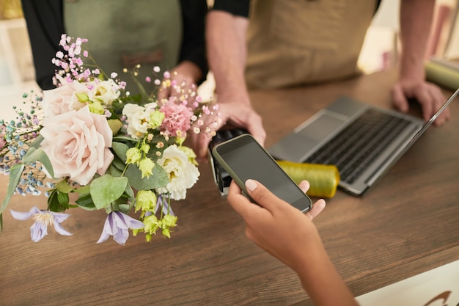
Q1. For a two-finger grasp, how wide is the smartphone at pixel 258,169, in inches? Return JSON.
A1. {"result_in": 2.4}

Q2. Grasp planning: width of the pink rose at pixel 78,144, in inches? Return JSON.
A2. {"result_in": 3.4}

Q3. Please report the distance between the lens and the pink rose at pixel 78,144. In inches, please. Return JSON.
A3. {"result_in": 26.5}

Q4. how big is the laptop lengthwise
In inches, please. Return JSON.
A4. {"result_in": 13.2}

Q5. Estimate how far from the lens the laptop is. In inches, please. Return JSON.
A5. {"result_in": 39.5}

